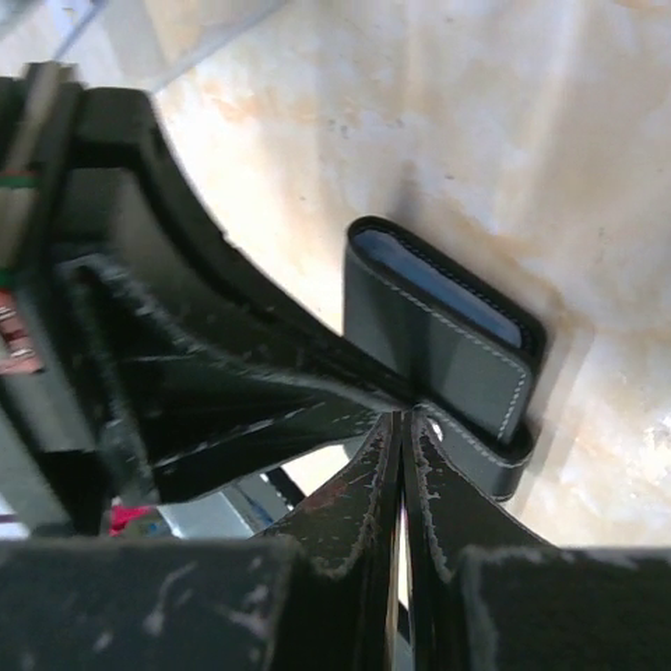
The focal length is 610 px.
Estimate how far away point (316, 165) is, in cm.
21.5
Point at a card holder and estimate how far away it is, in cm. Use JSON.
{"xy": [450, 334], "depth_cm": 17.7}
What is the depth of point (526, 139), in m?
0.143
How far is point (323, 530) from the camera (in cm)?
7.7
